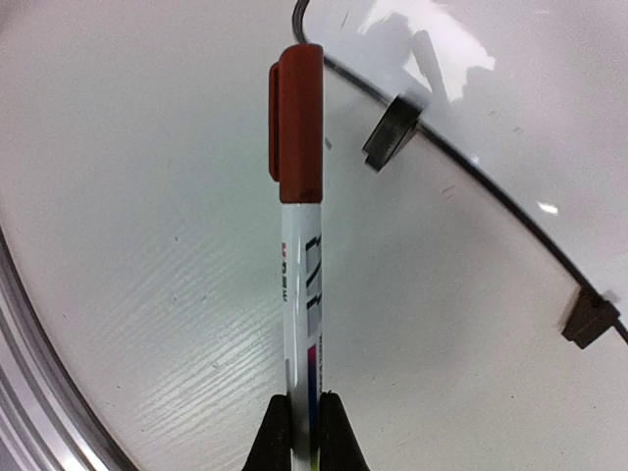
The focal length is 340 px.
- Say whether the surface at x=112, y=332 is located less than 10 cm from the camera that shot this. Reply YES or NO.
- NO
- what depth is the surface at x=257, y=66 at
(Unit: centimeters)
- About 18.4 cm
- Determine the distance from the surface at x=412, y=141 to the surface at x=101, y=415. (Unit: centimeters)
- About 24.9 cm
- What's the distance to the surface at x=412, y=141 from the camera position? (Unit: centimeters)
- About 17.6 cm
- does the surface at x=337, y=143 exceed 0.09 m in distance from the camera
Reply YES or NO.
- YES
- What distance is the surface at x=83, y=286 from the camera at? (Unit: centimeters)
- About 17.3 cm
